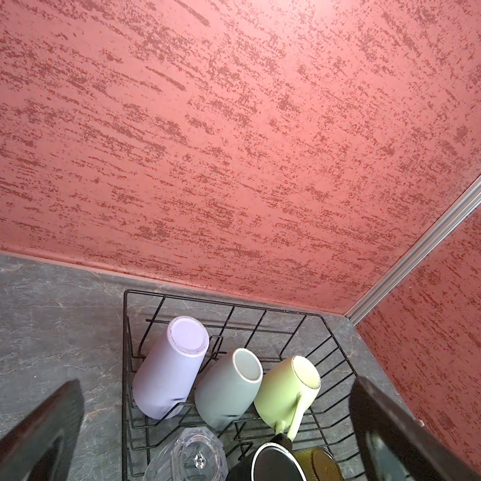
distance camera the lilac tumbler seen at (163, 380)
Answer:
35.3 cm
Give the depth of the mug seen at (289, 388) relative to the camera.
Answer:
43.2 cm
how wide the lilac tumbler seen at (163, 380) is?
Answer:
6.9 cm
